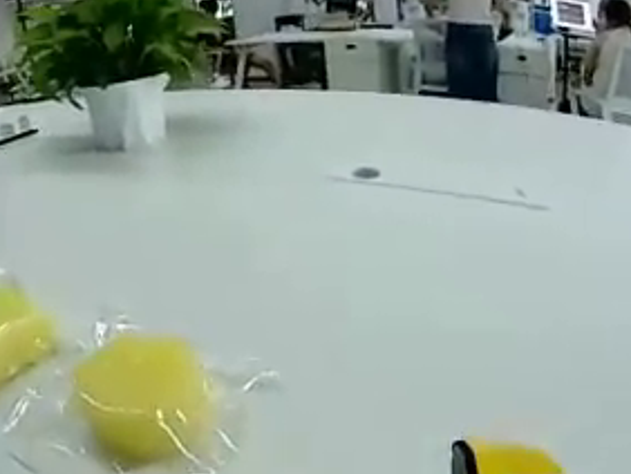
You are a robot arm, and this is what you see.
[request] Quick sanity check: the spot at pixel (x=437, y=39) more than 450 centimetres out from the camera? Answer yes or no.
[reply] no
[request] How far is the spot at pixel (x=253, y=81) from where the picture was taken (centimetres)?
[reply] 426.4
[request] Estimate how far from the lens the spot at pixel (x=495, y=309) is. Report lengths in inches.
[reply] 14.6
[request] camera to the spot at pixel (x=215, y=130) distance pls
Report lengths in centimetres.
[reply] 87.2
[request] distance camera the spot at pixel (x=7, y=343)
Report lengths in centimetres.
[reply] 27.8
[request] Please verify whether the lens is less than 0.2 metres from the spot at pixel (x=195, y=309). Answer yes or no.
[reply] no
